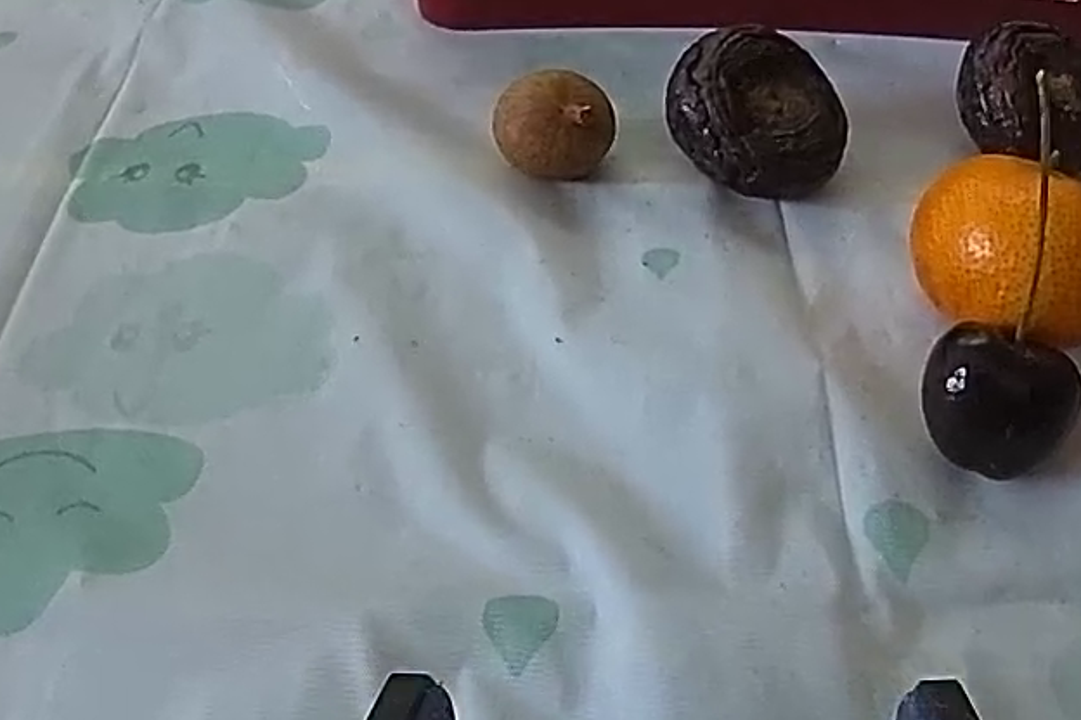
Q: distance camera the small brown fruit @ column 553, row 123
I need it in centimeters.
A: 21.1 centimeters
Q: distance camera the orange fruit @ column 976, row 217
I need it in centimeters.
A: 18.1 centimeters
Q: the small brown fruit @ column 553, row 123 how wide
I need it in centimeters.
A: 2.6 centimeters
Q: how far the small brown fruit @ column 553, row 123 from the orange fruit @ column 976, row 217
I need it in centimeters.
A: 8.7 centimeters
